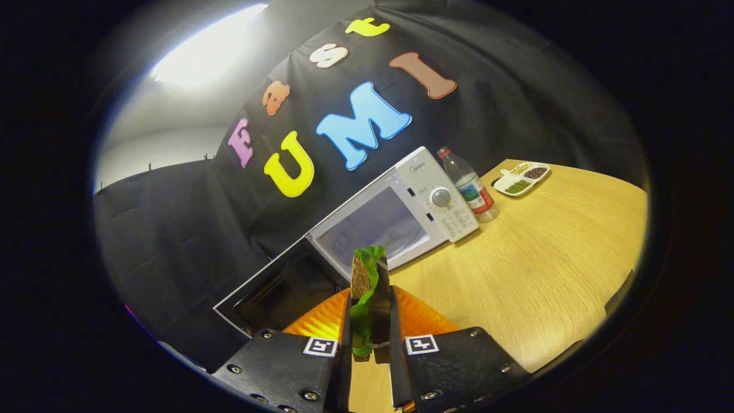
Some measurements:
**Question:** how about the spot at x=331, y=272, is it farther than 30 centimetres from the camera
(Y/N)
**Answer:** Y

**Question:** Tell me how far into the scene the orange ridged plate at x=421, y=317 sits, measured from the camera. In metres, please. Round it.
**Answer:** around 0.09 metres

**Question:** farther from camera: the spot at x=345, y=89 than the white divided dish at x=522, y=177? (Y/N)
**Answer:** Y

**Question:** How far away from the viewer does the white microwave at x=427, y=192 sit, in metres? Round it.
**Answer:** around 0.37 metres

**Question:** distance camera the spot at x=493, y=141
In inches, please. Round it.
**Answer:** around 22 inches

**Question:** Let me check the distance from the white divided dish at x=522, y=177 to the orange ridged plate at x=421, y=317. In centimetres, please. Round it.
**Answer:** around 51 centimetres

